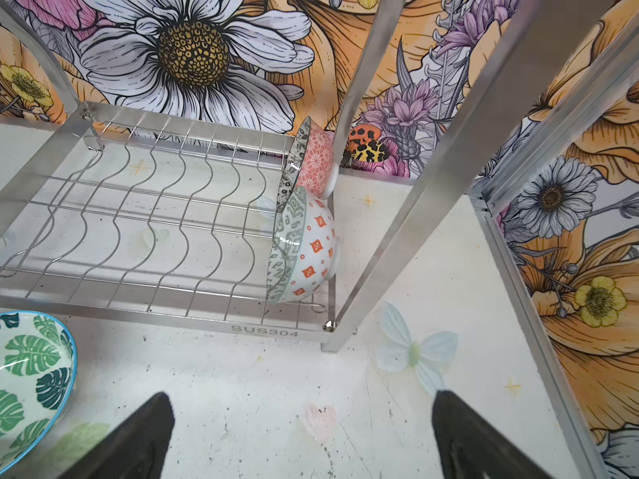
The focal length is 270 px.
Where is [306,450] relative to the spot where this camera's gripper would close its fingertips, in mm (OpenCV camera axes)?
(-6, 139, 162)

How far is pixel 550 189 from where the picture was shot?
47.9 centimetres

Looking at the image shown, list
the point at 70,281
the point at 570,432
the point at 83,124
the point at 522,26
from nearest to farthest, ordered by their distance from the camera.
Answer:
the point at 522,26 → the point at 70,281 → the point at 570,432 → the point at 83,124

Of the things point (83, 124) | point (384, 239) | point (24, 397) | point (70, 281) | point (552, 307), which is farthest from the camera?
point (552, 307)

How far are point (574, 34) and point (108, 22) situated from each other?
1.624 feet

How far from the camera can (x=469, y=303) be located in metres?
0.391

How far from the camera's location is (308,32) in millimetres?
372

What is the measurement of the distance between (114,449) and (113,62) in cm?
50.8

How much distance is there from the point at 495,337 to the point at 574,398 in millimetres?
155

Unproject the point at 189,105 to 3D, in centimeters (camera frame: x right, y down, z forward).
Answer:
(-21.6, -20.6, 44.1)

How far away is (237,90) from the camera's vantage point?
42.5cm

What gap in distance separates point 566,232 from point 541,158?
0.127m

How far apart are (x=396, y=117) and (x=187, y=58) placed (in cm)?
33.2

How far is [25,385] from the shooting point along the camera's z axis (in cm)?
22.5

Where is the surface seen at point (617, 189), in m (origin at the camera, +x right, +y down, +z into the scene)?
(0.397, -0.062, 0.390)

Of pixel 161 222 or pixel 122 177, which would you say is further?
pixel 122 177

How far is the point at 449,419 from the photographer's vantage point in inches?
3.23

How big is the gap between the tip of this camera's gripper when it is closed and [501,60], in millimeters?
128

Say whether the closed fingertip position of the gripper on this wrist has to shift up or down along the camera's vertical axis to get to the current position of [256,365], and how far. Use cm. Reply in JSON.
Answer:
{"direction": "down", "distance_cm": 7.6}

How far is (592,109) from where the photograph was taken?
1.395 feet

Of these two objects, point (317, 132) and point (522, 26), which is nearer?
point (522, 26)

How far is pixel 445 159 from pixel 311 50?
34.8cm

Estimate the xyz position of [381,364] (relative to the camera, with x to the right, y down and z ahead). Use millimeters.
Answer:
(72, 139, 316)

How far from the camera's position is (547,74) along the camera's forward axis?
0.095m

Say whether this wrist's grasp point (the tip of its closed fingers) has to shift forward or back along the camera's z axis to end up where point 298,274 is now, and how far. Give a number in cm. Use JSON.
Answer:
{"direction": "forward", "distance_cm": 14.0}

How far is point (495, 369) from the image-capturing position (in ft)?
1.123

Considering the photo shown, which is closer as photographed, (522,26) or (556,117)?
(522,26)
